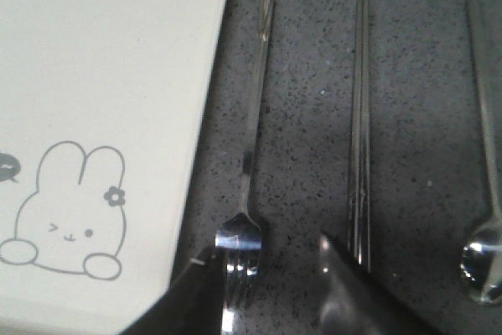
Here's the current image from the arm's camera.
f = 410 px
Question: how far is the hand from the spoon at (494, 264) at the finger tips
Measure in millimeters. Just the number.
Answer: 173

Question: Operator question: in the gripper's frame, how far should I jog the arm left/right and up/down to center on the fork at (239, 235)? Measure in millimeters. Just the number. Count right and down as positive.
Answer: (-18, 42)

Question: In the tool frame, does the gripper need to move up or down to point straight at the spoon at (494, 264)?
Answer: down

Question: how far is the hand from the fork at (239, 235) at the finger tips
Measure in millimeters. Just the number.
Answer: 104

